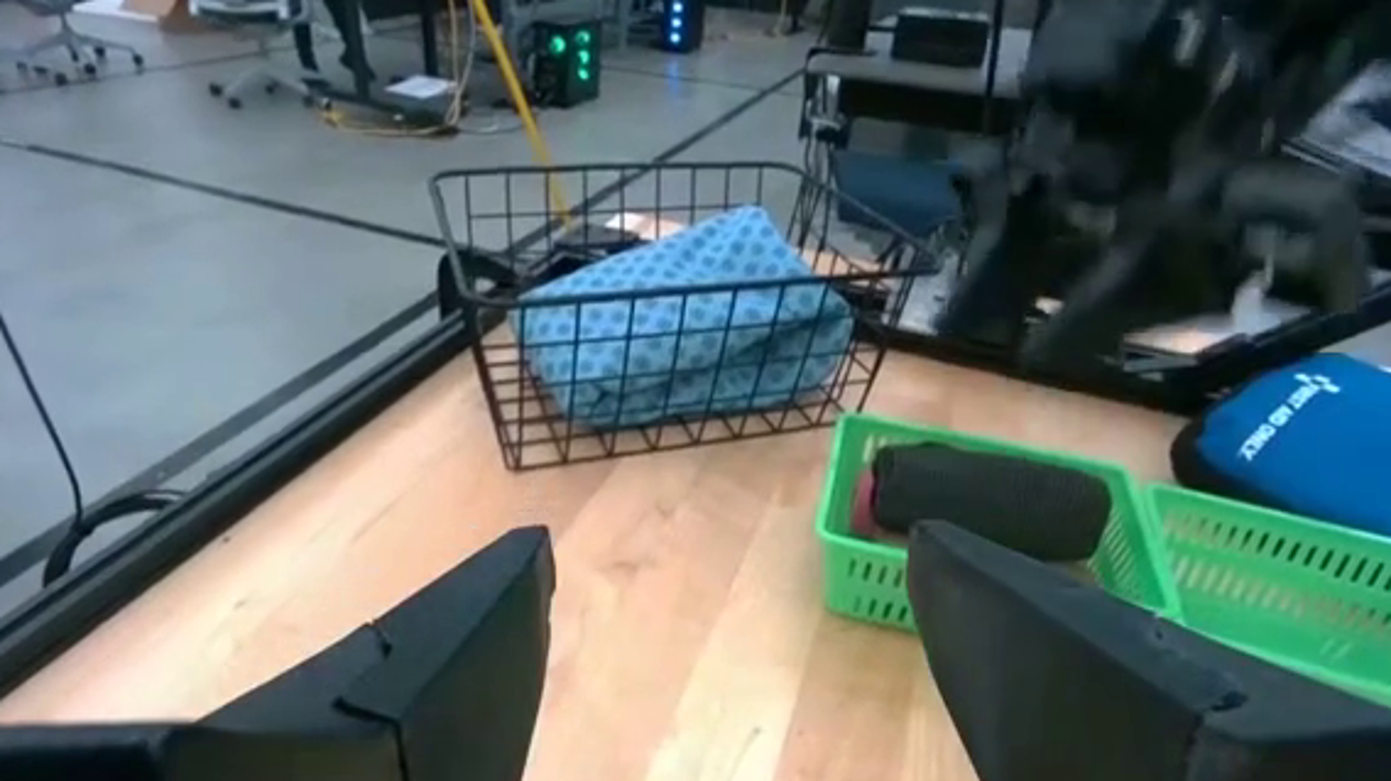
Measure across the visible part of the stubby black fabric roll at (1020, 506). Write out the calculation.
Actual span ≈ 10.9 cm
Edge pixels: (875, 479), (1106, 523)
Span in pixels = √((1106 − 875)² + (523 − 479)²) = 235 px
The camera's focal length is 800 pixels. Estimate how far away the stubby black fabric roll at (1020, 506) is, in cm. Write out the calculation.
Depth = focal length × actual span ÷ span in pixels = 800 × 10.9 ÷ 235 = 37.1 cm
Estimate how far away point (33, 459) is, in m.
1.87
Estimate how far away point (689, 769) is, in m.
0.32
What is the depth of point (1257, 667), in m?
0.06
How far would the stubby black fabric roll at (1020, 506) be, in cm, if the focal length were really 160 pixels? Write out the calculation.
Depth = focal length × actual span ÷ span in pixels = 160 × 10.9 ÷ 235 = 7.4 cm
